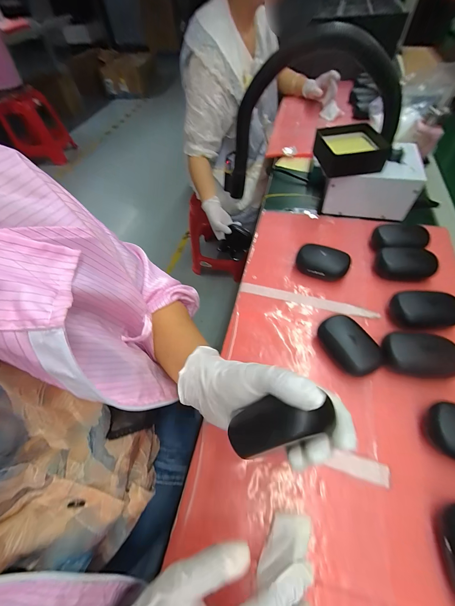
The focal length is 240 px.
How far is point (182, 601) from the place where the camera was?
168mm

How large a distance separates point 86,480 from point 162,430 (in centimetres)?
16.7

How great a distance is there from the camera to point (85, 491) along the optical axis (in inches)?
6.83

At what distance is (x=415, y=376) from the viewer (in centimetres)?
30.7

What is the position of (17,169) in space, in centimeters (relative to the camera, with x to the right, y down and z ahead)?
(-13.5, -8.6, 15.4)

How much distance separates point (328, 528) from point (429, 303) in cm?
29.5

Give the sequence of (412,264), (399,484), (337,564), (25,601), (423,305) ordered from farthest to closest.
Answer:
(412,264)
(423,305)
(399,484)
(337,564)
(25,601)

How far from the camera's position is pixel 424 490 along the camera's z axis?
24.7 centimetres

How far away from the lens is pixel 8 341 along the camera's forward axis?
0.420 ft

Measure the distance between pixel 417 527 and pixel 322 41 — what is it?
607mm

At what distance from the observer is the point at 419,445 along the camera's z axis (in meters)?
0.268

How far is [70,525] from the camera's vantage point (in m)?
0.171

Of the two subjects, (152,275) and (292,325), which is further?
(292,325)

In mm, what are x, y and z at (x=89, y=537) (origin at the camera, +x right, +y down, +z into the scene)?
(-99, 169, 173)

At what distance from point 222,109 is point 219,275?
2.597 feet

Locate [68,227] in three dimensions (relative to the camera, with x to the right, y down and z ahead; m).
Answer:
(-0.115, -0.055, 0.173)

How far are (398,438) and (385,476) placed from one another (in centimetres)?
4.4

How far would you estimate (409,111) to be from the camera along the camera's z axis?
0.520 m

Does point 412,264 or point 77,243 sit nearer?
point 77,243

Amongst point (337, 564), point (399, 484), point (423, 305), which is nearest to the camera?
point (337, 564)

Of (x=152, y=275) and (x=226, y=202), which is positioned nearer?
(x=152, y=275)

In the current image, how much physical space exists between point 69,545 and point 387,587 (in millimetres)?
269

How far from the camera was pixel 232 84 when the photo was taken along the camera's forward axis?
0.708 meters
